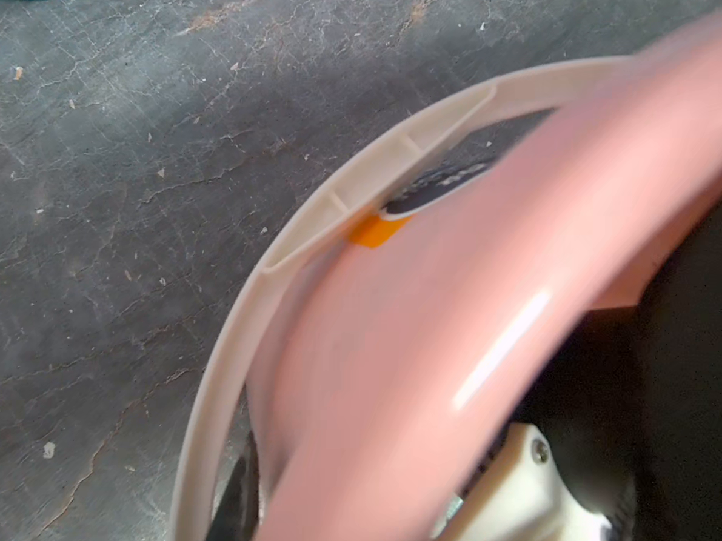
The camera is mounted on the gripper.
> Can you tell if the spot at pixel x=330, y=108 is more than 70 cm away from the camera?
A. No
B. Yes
A.
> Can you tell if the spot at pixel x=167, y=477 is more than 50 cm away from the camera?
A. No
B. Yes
A.
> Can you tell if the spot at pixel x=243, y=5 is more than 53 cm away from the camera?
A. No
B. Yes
A.
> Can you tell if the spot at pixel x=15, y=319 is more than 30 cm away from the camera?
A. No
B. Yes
A.
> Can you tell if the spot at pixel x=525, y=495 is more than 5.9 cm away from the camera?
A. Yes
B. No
A.
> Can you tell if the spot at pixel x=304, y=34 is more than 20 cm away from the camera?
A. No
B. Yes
B.
